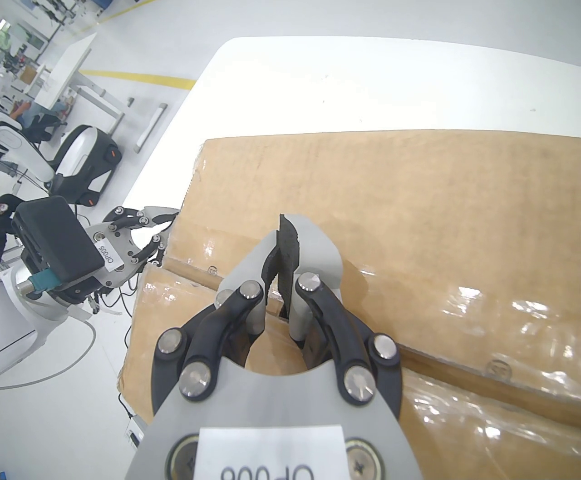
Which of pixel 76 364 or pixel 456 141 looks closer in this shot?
pixel 456 141

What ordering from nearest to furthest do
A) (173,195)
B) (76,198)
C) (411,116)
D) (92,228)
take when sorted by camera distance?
(92,228) < (411,116) < (173,195) < (76,198)

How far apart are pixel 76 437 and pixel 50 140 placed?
144.14 inches

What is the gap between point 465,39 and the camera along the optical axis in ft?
2.805

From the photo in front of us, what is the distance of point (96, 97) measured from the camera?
6.087 ft

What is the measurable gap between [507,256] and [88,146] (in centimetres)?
231.0

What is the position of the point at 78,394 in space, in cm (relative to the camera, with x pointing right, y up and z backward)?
(-137.1, -108.0, -130.1)

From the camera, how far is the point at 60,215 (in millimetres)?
159

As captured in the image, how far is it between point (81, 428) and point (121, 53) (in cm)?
388.5

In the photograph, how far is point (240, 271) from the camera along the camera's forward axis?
97 millimetres

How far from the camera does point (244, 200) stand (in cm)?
17.3

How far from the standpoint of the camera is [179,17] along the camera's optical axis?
210.6 cm

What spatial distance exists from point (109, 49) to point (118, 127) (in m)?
2.117

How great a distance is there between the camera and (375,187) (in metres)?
0.130

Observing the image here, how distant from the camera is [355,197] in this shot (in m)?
0.136

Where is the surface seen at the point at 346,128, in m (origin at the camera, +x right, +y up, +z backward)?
(0.092, 0.154, -0.323)

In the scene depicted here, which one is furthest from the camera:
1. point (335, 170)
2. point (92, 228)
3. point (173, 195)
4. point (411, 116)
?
point (173, 195)

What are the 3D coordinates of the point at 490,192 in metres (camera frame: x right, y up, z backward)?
(0.101, 0.019, -0.100)

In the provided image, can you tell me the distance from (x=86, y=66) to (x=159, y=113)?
3252mm

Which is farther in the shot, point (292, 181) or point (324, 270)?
point (292, 181)

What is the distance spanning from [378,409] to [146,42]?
3.528 m

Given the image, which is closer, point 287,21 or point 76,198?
point 287,21

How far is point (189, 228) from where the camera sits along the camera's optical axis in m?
0.188
